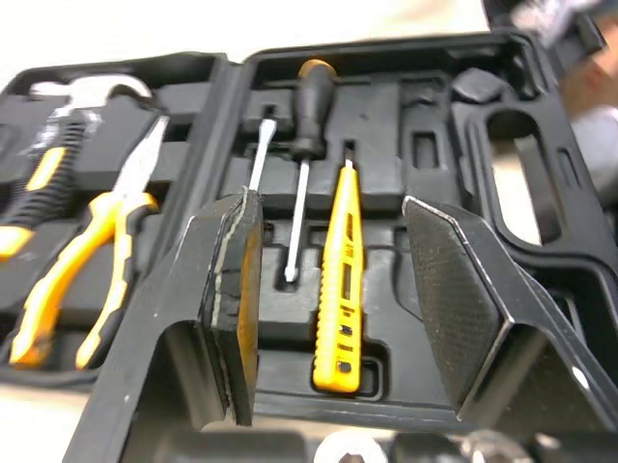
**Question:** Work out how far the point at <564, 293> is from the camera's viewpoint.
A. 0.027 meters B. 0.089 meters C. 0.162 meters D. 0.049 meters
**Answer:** C.

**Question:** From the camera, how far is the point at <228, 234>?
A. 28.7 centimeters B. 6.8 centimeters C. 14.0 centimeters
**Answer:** B.

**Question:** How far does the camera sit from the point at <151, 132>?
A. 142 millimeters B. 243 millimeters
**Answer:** B.

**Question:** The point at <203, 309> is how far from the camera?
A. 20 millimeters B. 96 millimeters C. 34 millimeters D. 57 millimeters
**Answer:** D.

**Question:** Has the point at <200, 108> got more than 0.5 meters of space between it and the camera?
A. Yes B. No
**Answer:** B.

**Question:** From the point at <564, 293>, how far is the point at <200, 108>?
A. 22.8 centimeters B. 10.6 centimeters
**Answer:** A.

